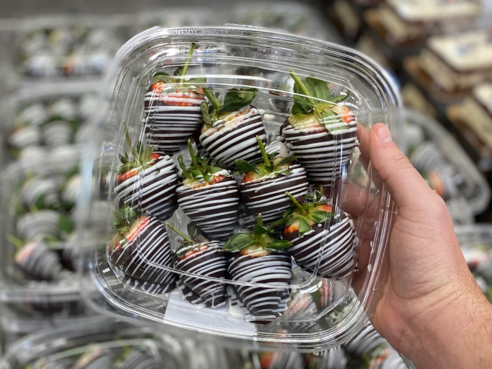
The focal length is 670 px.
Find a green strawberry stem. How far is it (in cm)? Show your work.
Location: (187, 63)
Opposite edges: (179, 86), (193, 42)
Apparent size = sqrt((193 - 179)^2 + (86 - 42)^2) = 46 px
True size ≈ 3.0 cm
Distance from the camera = focal length * true size / apparent size = 670 * 3.0 / 46 = 43.7 cm
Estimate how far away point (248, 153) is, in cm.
41.0
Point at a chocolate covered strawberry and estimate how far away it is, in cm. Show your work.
Location: (320, 130)
Opposite edges: (308, 77), (330, 185)
Apparent size = sqrt((330 - 308)^2 + (185 - 77)^2) = 110 px
True size ≈ 6.9 cm
Distance from the camera = focal length * true size / apparent size = 670 * 6.9 / 110 = 42.0 cm
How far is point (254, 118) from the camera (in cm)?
41.1
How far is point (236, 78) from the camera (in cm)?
43.6
